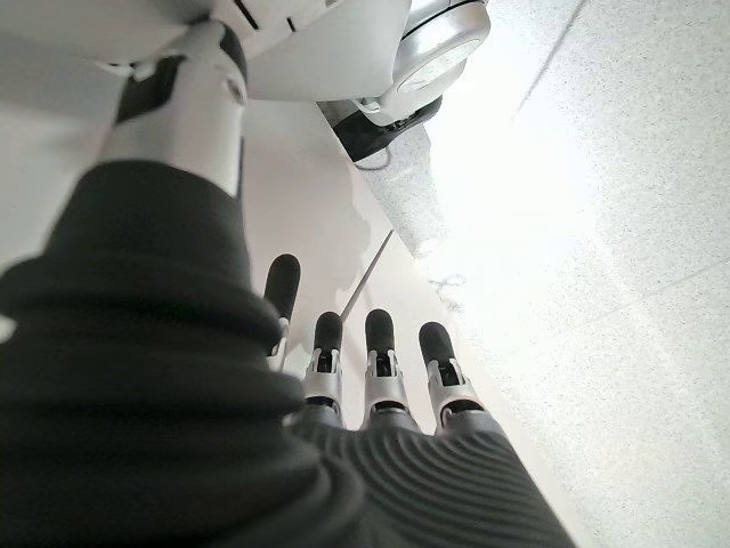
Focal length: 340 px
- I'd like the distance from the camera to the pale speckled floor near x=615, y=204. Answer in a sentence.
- It's roughly 50.7 cm from the lens.
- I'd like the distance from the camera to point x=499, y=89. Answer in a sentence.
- It's roughly 51.9 cm from the lens.
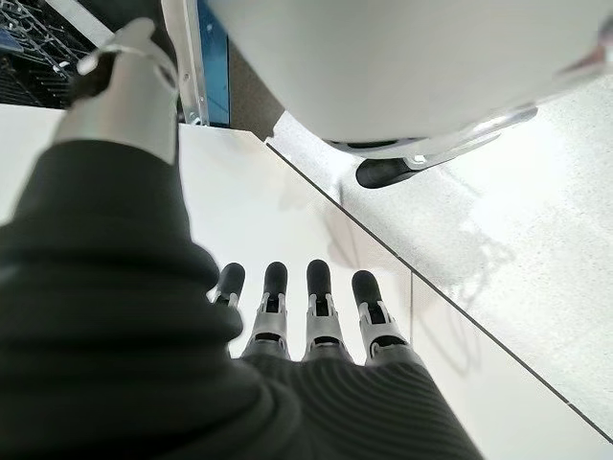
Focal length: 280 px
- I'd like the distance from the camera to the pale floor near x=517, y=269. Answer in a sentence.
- It's roughly 53.6 cm from the lens.
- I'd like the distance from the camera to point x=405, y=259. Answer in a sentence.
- It's roughly 62.8 cm from the lens.
